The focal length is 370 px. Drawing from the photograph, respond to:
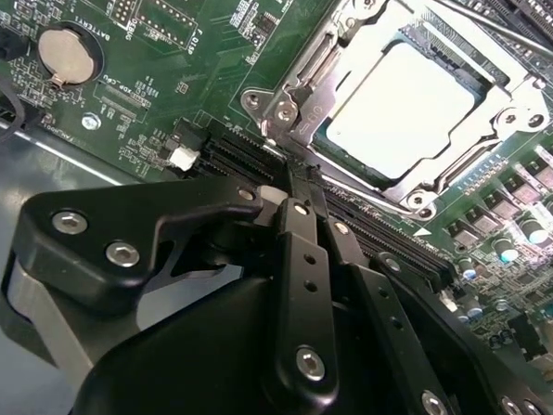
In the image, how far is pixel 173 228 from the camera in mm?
89

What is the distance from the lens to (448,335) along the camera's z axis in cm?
9.5

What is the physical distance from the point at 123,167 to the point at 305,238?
10.2cm

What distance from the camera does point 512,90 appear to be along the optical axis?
5.24 inches

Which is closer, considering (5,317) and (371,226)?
(5,317)

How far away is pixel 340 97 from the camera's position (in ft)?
0.439

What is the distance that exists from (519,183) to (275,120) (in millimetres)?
106

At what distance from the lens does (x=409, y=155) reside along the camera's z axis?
14.6 centimetres

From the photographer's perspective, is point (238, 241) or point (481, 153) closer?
point (238, 241)

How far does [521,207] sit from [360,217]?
0.071 m

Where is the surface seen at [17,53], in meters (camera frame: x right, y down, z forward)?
(-0.095, -0.057, 0.132)

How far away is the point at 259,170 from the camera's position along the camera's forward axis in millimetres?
160

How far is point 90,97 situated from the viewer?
14.7 cm

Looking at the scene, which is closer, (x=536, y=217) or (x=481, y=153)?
(x=481, y=153)

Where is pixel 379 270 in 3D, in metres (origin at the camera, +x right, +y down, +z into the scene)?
(0.032, 0.019, 0.113)

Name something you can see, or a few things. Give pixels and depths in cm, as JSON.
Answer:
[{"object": "silvery cpu cover", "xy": [473, 161], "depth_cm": 14.7}, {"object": "thin lever rod", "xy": [496, 25], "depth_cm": 12.1}, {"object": "coin battery", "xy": [68, 57], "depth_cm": 13.1}]

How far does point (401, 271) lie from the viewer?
11.5 cm

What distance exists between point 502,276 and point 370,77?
135 mm
